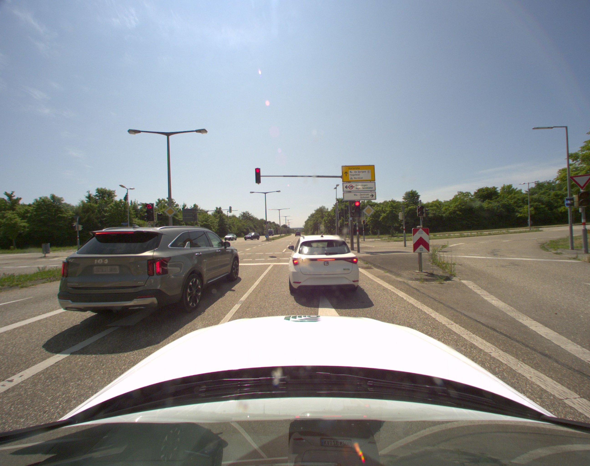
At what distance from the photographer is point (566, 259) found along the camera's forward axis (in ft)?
31.3

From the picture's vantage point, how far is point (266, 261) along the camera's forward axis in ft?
38.2

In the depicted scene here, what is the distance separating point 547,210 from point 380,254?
7001cm

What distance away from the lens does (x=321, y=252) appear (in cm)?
503

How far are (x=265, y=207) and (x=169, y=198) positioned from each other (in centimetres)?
3905

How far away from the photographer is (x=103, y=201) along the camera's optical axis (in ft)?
161

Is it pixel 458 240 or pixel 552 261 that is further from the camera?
pixel 458 240

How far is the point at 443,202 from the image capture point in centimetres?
6983

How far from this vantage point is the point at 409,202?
55474 mm

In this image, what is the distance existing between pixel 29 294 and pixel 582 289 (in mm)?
13856

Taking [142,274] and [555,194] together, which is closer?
[142,274]

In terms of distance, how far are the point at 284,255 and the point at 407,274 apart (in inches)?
358

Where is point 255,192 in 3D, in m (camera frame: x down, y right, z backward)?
(-7.15, -8.08, -40.73)

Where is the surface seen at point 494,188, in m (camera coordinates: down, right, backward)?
(-11.58, 53.58, -60.43)

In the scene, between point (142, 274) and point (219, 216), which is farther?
point (219, 216)

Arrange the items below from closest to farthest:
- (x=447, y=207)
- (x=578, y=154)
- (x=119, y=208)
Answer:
(x=578, y=154)
(x=119, y=208)
(x=447, y=207)

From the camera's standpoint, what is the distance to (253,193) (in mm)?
40914

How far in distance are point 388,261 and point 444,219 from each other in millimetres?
55510

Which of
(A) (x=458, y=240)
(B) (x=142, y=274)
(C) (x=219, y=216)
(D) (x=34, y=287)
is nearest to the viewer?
(B) (x=142, y=274)

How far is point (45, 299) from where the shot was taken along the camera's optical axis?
17.9ft

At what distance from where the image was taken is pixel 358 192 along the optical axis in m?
17.0

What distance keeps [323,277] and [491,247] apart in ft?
57.2

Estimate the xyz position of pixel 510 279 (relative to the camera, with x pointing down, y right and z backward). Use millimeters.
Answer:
(1326, 5881, -6142)
